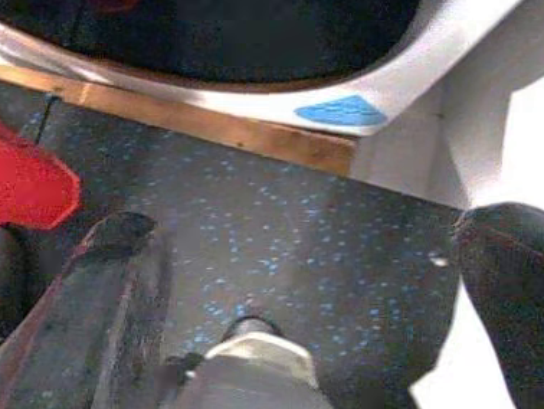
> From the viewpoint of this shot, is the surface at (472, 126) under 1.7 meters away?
yes
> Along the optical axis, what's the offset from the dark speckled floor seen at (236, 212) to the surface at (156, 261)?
-0.564 meters
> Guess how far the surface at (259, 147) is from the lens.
0.724 meters
